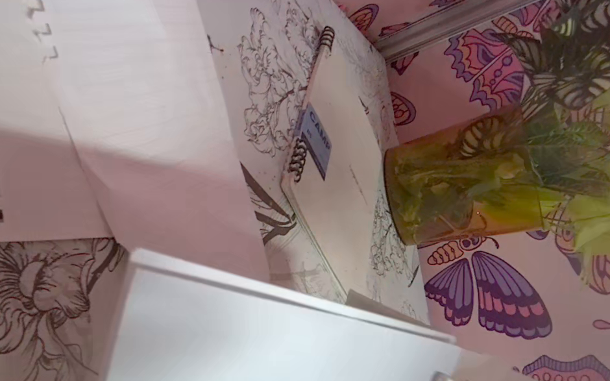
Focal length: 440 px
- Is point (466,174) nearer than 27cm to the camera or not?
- Nope.
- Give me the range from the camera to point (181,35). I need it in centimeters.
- I'd estimate 26cm.
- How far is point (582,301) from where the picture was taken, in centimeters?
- Around 74cm.
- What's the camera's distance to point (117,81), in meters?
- It's 0.22m away.
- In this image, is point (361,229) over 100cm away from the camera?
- Nope.
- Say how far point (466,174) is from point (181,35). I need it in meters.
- Looks like 0.49m.
